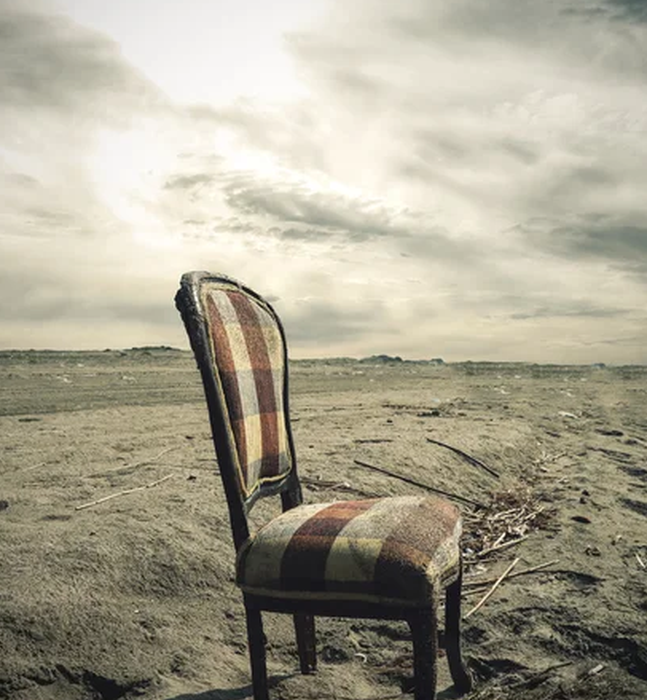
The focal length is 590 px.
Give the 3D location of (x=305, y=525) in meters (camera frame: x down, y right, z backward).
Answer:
(0.56, -0.06, -1.88)

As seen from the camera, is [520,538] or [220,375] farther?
[520,538]

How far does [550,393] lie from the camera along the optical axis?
542 inches

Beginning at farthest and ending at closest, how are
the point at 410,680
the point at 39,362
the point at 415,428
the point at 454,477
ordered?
the point at 39,362 → the point at 415,428 → the point at 454,477 → the point at 410,680

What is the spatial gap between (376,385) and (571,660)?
1437 centimetres

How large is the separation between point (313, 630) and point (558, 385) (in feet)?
53.9

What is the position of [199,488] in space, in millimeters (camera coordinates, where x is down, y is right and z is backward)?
(966, -851, -4098)

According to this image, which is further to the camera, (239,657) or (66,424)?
(66,424)

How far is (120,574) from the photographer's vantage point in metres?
2.90

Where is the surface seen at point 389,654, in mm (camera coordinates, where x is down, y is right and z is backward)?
(1380, 300, -2637)

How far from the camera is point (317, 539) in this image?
1.79 meters

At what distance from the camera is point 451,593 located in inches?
86.3

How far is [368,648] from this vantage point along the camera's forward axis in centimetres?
270

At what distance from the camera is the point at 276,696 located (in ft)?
7.59

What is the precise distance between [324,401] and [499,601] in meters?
8.30

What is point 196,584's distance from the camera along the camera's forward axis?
3011 mm

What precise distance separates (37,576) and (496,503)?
325 centimetres

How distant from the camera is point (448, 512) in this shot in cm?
210

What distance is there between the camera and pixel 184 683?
2.30 metres

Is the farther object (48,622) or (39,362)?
(39,362)

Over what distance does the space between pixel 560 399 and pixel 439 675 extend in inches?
413

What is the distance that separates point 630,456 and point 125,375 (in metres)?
14.7

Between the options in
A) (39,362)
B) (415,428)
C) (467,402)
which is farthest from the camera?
(39,362)
